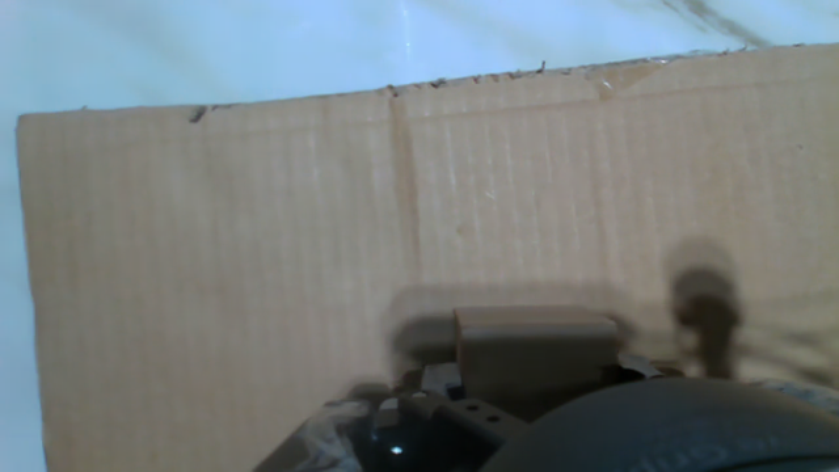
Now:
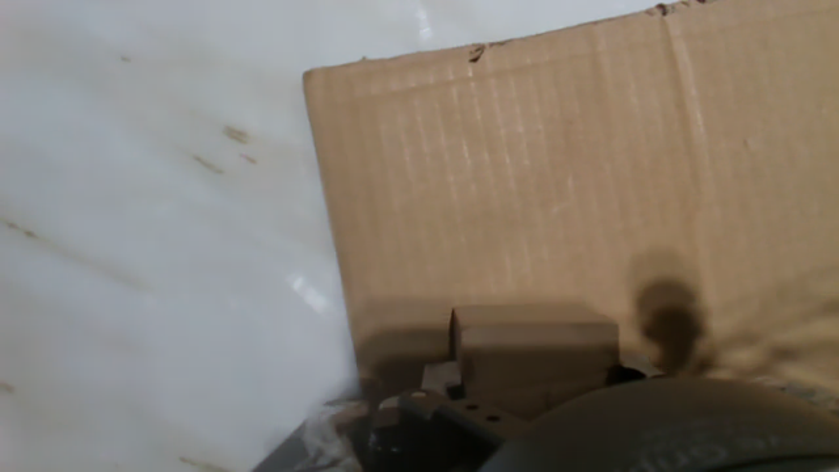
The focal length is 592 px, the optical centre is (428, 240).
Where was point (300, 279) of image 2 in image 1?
[1, 322]
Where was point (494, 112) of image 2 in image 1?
[211, 174]
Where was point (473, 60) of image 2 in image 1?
[194, 121]
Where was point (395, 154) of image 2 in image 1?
[103, 206]
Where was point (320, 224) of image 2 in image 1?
[26, 268]
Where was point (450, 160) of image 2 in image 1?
[159, 218]
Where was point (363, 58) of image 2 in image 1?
[83, 107]
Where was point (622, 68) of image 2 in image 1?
[346, 144]
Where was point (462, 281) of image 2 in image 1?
[157, 341]
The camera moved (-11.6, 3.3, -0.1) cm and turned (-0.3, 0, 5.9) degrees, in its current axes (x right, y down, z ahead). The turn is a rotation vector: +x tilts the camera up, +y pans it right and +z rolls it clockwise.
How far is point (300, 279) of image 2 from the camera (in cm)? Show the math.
Same point in image 1: (1, 322)
Lens distortion: small
Corrected for the turn = (1, 322) rotated by (0.3, 0, -5.9) degrees = (12, 362)
Parallax in x = 12 - 300 = -288 px
Pixels from centre = 12 - 428 = -416 px
Depth = (focal length · move right - pixels from centre · move ahead) / parallax = (592 · (-11.6) - (-416) · (-0.1)) / (-288) = (-6867.2 - 41.6) / (-288) = -6908.8 / (-288) = 24.0 cm
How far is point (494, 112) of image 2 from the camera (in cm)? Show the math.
Same point in image 1: (211, 174)
Lens distortion: small
Corrected for the turn = (211, 174) rotated by (0.3, 0, -5.9) degrees = (205, 194)
Parallax in x = 205 - 494 = -289 px
Pixels from centre = 205 - 428 = -223 px
Depth = (focal length · move right - pixels from centre · move ahead) / parallax = (592 · (-11.6) - (-223) · (-0.1)) / (-289) = (-6867.2 - 22.3) / (-289) = -6889.5 / (-289) = 23.8 cm
